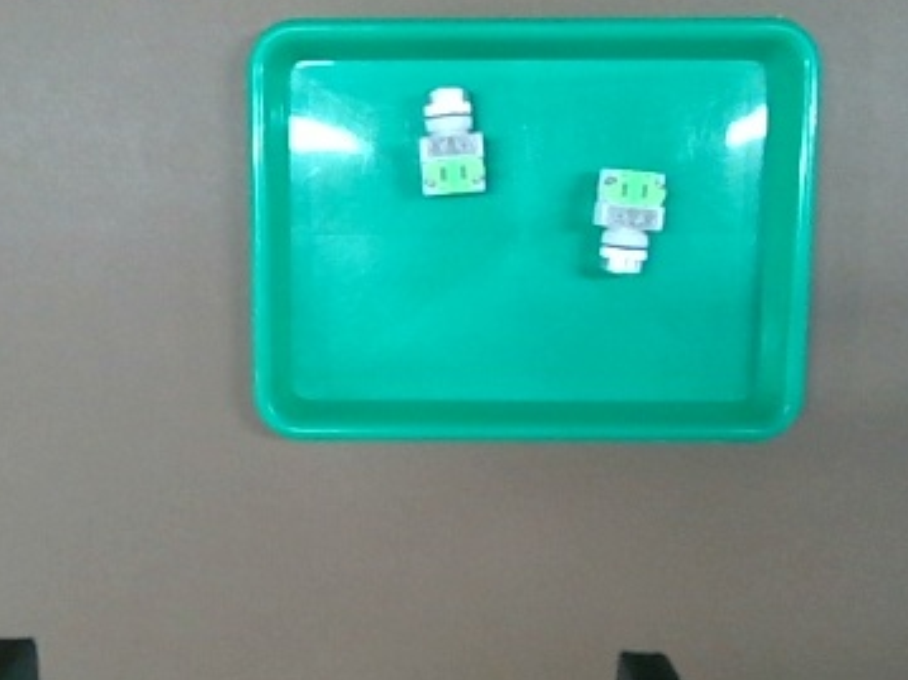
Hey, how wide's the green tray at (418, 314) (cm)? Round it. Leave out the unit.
34
